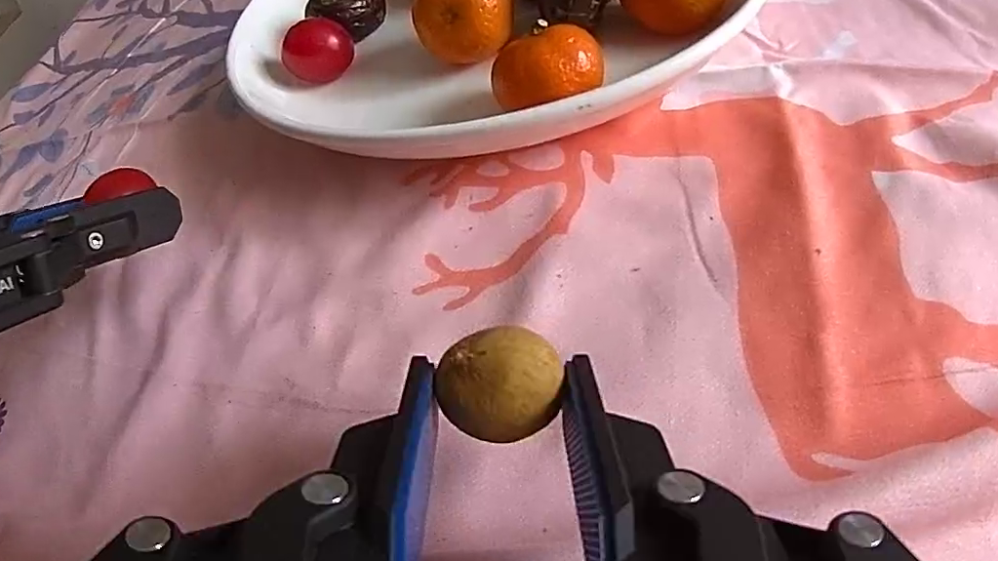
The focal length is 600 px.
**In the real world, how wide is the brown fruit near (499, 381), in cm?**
2.4cm

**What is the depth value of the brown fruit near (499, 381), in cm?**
10.7cm

